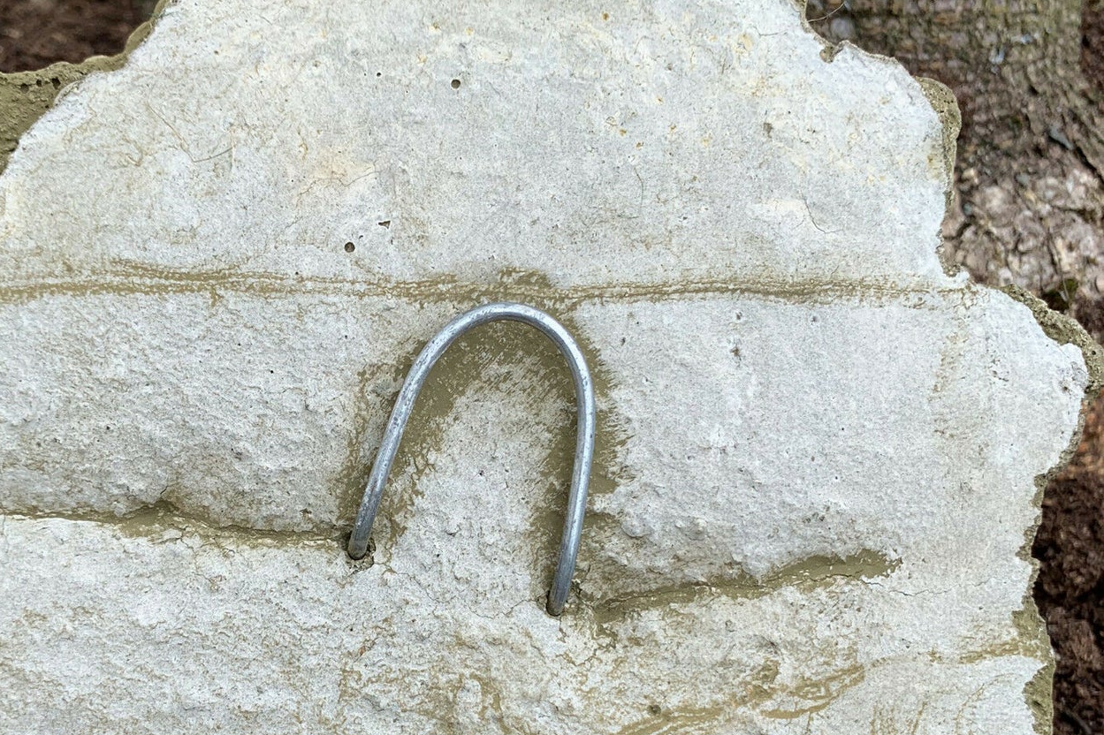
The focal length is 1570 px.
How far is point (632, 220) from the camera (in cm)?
28.5
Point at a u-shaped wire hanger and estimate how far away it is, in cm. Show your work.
Location: (582, 432)
Opposite edges: (483, 306), (552, 613)
Size in the image = sqrt((552 - 483)^2 + (613 - 306)^2) = 315 px
Physical size: about 5.6 cm
Depth = focal length * physical size / size in the image = 1570 * 5.6 / 315 = 27.9 cm
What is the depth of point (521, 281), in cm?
28.6
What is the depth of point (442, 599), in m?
0.291
